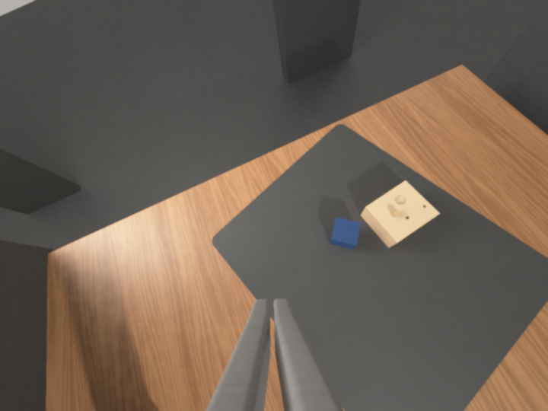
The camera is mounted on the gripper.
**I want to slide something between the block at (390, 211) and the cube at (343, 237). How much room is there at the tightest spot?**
approx. 20 mm

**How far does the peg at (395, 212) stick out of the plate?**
approx. 7 mm

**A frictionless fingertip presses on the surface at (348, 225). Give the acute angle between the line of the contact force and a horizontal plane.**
approx. 90 degrees

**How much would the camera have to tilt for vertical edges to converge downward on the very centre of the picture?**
approx. 23 degrees

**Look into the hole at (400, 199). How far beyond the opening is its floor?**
approx. 3 mm

